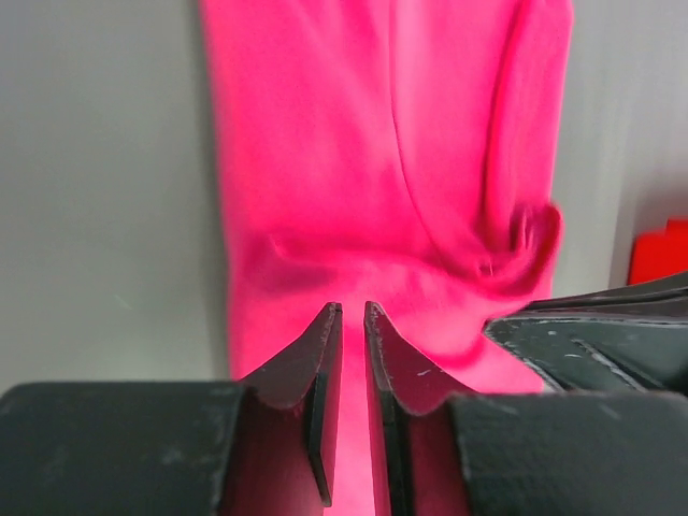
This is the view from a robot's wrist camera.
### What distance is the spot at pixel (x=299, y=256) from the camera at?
16.1 centimeters.

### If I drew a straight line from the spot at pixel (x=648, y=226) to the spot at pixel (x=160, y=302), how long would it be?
41.1 centimeters.

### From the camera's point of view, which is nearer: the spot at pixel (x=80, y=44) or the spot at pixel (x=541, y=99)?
The spot at pixel (x=80, y=44).

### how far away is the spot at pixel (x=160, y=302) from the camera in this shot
14.5 centimeters.

